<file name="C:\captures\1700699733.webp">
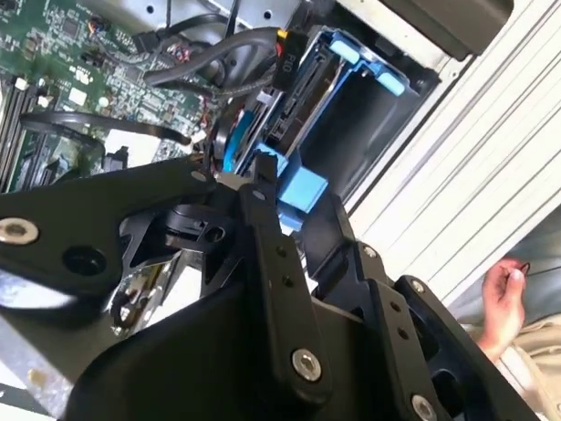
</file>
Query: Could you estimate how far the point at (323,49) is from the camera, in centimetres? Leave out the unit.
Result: 19.5
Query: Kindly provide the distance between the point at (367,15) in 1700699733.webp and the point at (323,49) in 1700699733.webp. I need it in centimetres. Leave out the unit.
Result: 3.1
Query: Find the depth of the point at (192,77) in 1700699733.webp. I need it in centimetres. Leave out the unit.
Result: 32.2
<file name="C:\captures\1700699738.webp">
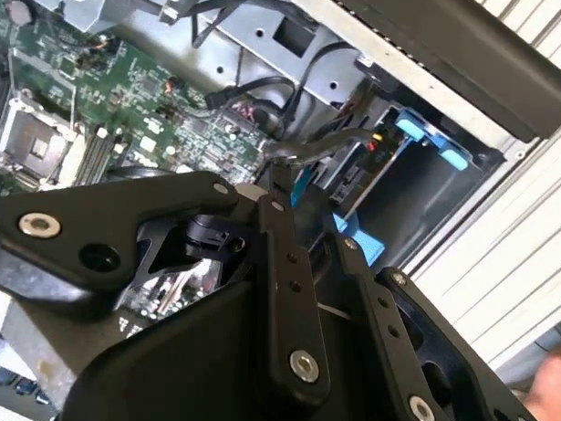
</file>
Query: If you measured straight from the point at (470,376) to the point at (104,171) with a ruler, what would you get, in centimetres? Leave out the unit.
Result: 36.3
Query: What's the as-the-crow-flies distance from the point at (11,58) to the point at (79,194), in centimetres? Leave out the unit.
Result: 36.2
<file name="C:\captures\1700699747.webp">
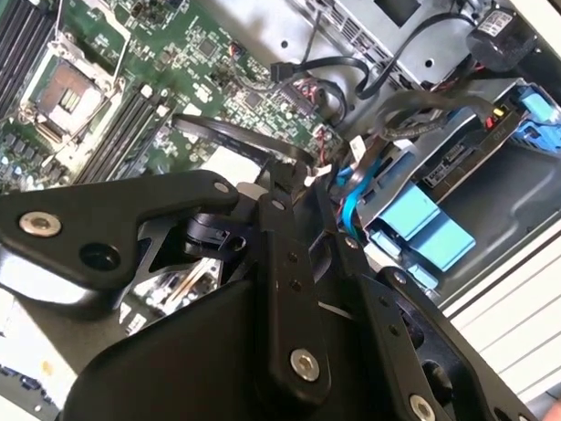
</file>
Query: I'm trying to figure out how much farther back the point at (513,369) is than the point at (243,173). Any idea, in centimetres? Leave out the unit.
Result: 7.8
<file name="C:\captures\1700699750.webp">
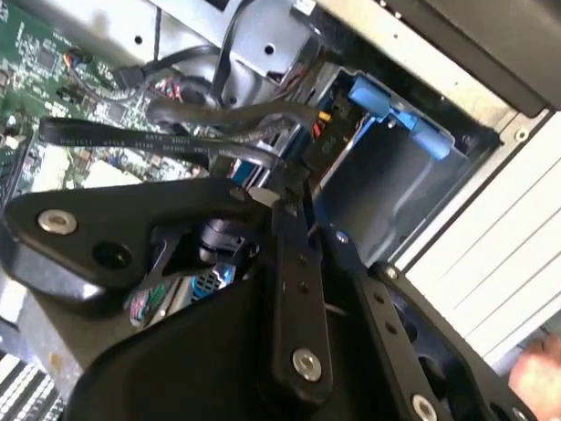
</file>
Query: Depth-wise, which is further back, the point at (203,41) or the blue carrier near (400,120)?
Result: point at (203,41)
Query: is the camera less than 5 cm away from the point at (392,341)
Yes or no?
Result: no
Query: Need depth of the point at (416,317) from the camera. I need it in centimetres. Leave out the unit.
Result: 9.9
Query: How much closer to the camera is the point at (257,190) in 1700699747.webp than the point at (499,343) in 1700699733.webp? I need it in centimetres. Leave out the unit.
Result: 48.0
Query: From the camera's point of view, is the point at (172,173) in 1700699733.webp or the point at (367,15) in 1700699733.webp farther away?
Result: point at (367,15) in 1700699733.webp
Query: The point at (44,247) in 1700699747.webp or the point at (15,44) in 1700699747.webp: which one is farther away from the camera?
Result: point at (15,44) in 1700699747.webp
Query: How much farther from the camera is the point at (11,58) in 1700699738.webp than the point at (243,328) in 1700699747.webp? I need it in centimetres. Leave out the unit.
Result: 26.1
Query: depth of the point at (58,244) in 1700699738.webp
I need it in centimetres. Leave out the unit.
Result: 6.4
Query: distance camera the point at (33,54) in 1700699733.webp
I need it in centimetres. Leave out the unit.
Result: 31.0
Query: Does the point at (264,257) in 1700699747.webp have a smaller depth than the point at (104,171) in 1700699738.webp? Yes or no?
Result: yes
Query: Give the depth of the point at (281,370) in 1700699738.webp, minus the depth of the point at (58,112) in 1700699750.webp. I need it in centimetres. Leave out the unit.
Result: -21.7
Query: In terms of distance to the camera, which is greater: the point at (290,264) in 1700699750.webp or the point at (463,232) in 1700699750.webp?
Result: point at (463,232) in 1700699750.webp
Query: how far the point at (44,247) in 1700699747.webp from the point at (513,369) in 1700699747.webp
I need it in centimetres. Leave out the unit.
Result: 50.4
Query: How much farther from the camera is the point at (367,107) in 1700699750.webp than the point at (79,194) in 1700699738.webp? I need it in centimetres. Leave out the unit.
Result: 6.4
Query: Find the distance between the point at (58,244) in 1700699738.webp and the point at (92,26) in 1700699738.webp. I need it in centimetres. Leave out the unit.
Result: 24.5
